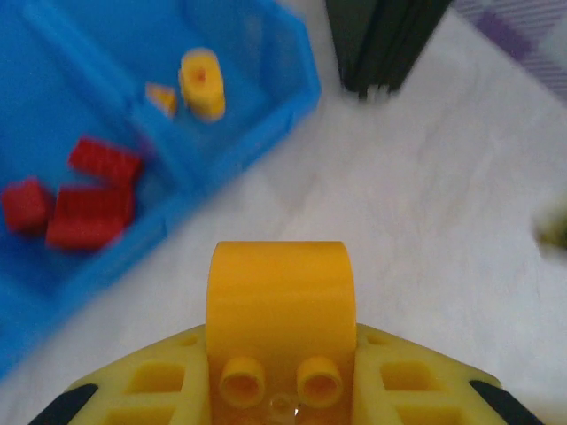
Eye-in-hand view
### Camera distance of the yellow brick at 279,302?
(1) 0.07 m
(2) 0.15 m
1

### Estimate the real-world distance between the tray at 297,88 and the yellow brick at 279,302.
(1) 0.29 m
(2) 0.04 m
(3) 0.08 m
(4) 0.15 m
1

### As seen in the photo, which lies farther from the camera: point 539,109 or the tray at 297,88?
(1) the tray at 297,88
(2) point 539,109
2

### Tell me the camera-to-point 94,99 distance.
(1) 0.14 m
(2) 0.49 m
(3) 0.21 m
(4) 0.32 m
4

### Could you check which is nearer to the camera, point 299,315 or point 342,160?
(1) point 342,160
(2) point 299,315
2

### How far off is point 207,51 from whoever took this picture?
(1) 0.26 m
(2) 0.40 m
2

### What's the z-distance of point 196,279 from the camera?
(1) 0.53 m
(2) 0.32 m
2

